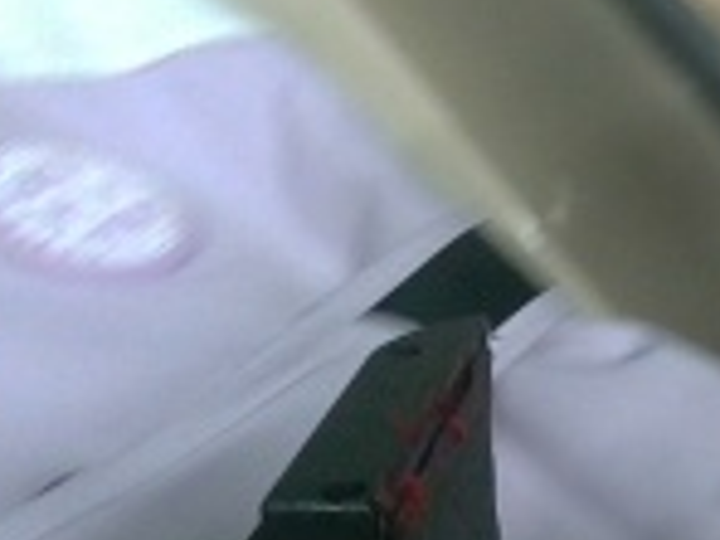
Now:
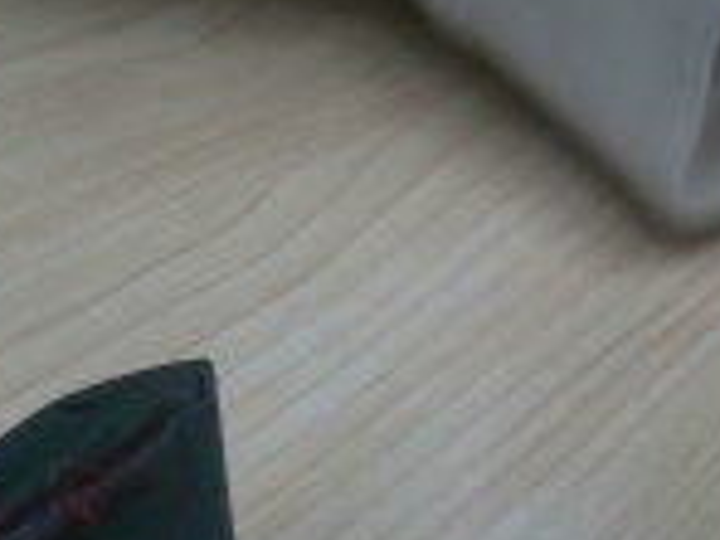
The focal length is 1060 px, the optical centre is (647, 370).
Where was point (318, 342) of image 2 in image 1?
out of view
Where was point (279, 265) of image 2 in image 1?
out of view
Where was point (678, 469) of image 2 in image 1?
out of view
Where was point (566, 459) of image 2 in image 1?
out of view
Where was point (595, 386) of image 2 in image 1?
out of view
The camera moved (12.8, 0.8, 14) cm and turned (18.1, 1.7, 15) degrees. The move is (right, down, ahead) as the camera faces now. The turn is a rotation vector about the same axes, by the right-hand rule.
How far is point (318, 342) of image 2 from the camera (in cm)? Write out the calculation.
In image 1: out of view, so can't triangulate
Estimated depth ≈ 15.9 cm
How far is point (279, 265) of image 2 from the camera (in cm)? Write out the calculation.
In image 1: out of view, so can't triangulate
Estimated depth ≈ 17.0 cm
